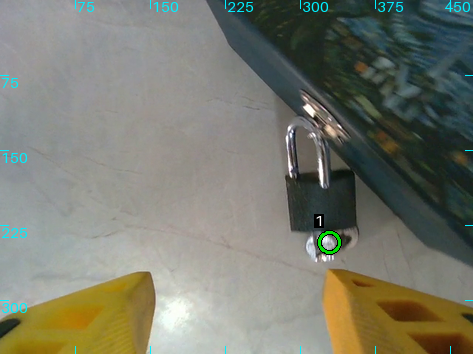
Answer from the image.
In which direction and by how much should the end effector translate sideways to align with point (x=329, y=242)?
Roughly 0.049 metres to the right.

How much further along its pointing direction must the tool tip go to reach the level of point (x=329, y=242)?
Roughly 0.054 metres.

